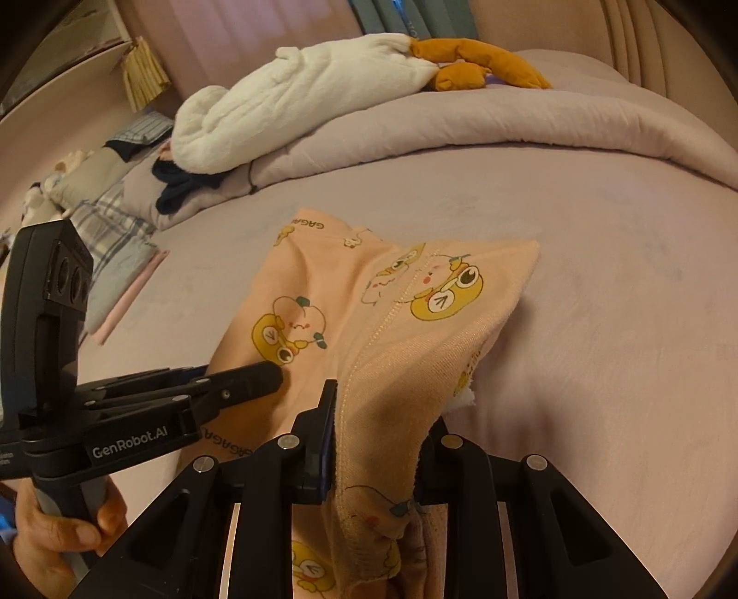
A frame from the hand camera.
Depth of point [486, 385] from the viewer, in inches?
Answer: 5.9
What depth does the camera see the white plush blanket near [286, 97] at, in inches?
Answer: 13.8
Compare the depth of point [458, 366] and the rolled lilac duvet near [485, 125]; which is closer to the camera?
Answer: point [458, 366]
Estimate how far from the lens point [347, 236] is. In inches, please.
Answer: 8.0
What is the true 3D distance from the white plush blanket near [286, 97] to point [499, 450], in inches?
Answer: 20.7
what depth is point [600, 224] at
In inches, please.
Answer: 7.3
